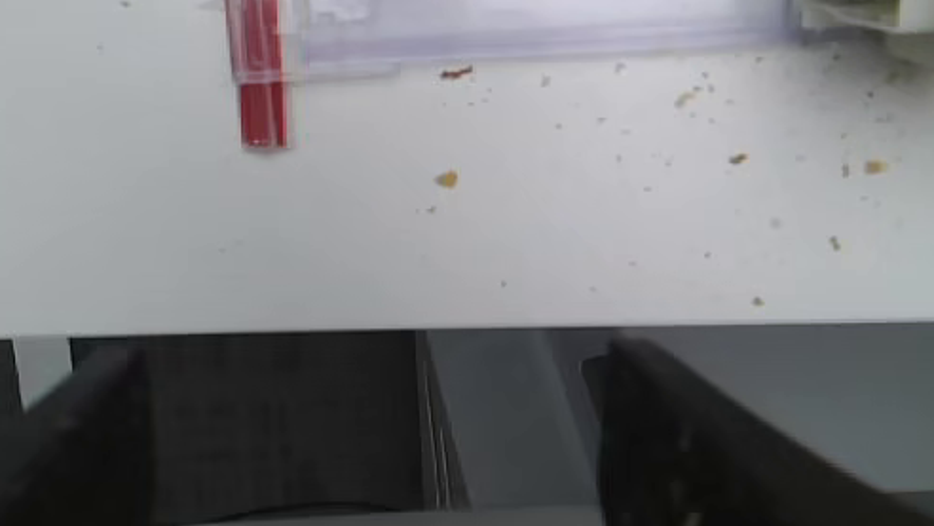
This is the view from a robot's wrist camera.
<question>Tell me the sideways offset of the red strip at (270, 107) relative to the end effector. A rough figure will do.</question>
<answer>Looks like 2cm left.</answer>
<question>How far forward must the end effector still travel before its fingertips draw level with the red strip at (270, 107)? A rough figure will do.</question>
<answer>Approx. 10cm.</answer>
